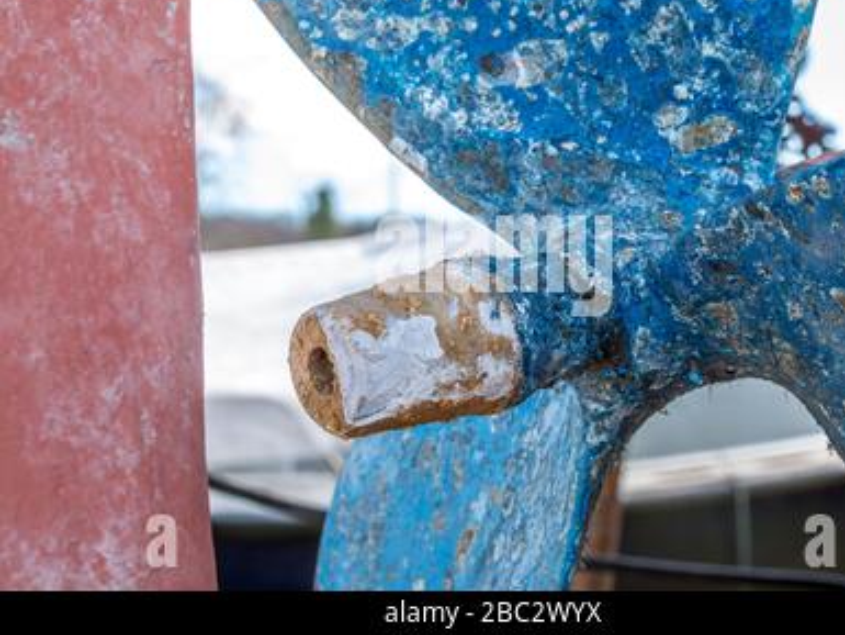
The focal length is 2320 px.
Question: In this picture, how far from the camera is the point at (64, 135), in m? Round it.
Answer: 0.85 m

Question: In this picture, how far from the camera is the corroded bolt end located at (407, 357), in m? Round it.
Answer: 0.81 m

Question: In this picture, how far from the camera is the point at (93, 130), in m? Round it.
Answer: 0.85 m

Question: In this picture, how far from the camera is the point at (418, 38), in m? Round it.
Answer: 0.84 m

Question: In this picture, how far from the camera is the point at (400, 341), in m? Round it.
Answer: 0.81 m

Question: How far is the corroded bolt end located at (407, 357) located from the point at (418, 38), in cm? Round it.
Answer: 12 cm

